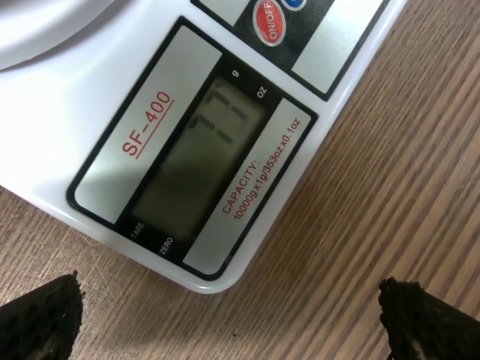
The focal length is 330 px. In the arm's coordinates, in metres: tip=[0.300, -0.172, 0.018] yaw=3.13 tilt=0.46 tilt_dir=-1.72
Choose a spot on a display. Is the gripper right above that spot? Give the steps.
Display: pixel (186, 185)
Going straight down, the gripper lands at: (234, 279)
Error right in the image ~ -0.016 m
Error up in the image ~ 0.032 m
Image right, in the arm's axes = (cos(yaw), sin(yaw)) = (cos(3.13), sin(3.13)) = (-1.000, 0.012)
Image up, in the arm's axes = (-sin(yaw), cos(yaw)) = (-0.012, -1.000)
Move = error right * image right + error up * image up = -0.016 * (-1.000, 0.012) + 0.032 * (-0.012, -1.000) = (0.016, -0.032) m
Target = tip + move = (0.300, -0.172) + (0.016, -0.032) = (0.316, -0.204) m
Distance to move = sqrt(0.016**2 + (-0.032)**2) = 0.036 m
Lined up (within 0.02 m)? 0.036 >= 0.02, so no
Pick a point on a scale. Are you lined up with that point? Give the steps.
Scale: pixel (151, 130)
Going straight down, the gripper lands at: (234, 279)
Error right in the image ~ -0.027 m
Error up in the image ~ 0.049 m
Image right, in the arm's axes = (cos(yaw), sin(yaw)) = (cos(3.13), sin(3.13)) = (-1.000, 0.012)
Image up, in the arm's axes = (-sin(yaw), cos(yaw)) = (-0.012, -1.000)
Move = error right * image right + error up * image up = -0.027 * (-1.000, 0.012) + 0.049 * (-0.012, -1.000) = (0.026, -0.049) m
Target = tip + move = (0.300, -0.172) + (0.026, -0.049) = (0.326, -0.221) m
Distance to move = sqrt(0.026**2 + (-0.049)**2) = 0.055 m
Lined up (within 0.02 m)? 0.055 >= 0.02, so no
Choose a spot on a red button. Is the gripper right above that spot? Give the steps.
Red button: pixel (269, 19)
Going straight down, the gripper lands at: (234, 279)
Error right in the image ~ 0.010 m
Error up in the image ~ 0.087 m
Image right, in the arm's axes = (cos(yaw), sin(yaw)) = (cos(3.13), sin(3.13)) = (-1.000, 0.012)
Image up, in the arm's axes = (-sin(yaw), cos(yaw)) = (-0.012, -1.000)
Move = error right * image right + error up * image up = 0.010 * (-1.000, 0.012) + 0.087 * (-0.012, -1.000) = (-0.011, -0.087) m
Target = tip + move = (0.300, -0.172) + (-0.011, -0.087) = (0.289, -0.259) m
Distance to move = sqrt((-0.011)**2 + (-0.087)**2) = 0.088 m
Lined up (within 0.02 m)? 0.088 >= 0.02, so no
